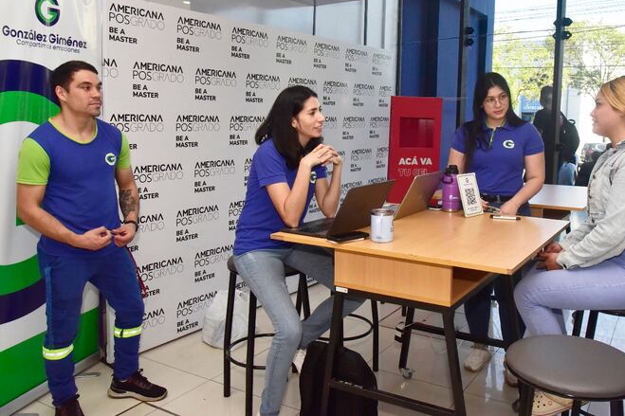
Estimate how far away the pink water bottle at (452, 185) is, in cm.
268.6
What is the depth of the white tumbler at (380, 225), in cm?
196.4
